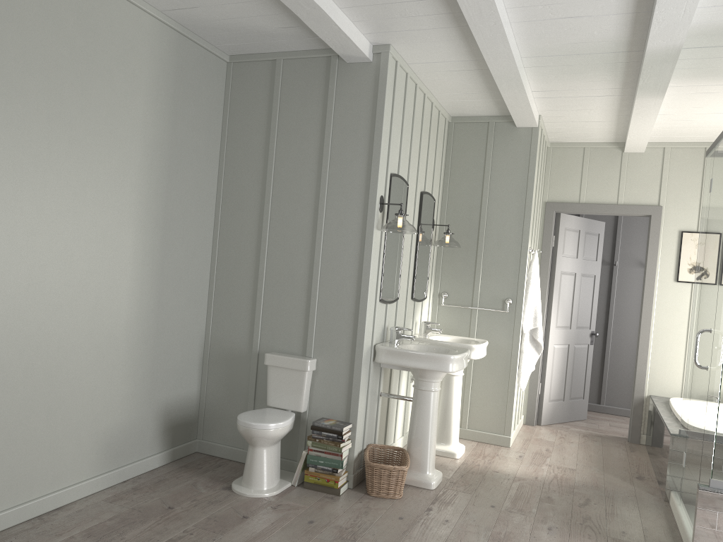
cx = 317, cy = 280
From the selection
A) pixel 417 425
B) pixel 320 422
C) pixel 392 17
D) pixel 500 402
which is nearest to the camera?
pixel 392 17

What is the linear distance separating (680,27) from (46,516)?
13.0ft

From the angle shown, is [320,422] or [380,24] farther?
[320,422]

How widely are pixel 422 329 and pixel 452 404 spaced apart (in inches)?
24.6

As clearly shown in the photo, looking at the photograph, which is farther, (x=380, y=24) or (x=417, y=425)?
(x=417, y=425)

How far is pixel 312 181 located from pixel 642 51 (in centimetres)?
209

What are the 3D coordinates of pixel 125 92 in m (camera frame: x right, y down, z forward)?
(-1.07, -1.05, 3.46)

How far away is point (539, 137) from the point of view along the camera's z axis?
5.37m

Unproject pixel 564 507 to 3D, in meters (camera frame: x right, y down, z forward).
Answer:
(1.54, 1.42, 3.91)

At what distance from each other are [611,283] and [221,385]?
487cm

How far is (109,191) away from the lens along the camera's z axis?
11.2 ft

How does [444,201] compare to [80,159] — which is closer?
[80,159]

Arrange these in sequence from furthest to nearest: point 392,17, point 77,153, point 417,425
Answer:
point 417,425 → point 392,17 → point 77,153

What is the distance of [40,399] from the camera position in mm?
3104

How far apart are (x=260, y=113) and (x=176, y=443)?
2.30 metres

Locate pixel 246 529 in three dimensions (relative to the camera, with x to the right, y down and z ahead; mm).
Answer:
(-365, 1274, 3193)

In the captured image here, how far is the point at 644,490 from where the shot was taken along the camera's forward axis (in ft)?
14.4

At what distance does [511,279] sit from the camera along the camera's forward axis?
5.25 meters

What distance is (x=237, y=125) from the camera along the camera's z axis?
4.30 meters

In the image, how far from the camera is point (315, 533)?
3223 mm

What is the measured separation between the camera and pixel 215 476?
3.94 meters

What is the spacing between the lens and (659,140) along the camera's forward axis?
5669 mm

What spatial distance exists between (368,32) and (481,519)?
2.92 metres
